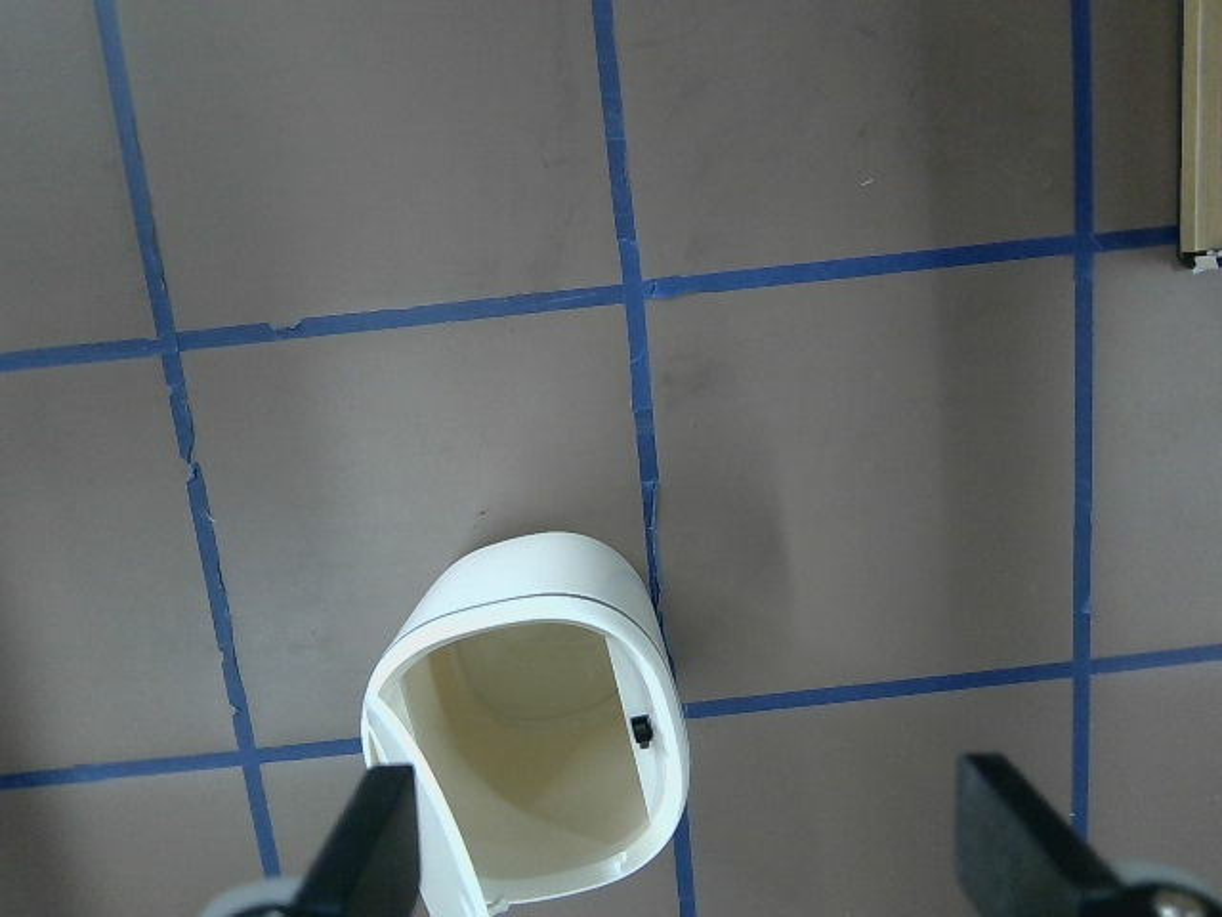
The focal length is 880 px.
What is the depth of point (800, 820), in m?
0.516
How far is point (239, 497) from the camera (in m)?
0.470
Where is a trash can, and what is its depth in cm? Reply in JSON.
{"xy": [524, 692], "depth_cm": 48.9}
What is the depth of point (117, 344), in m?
0.451
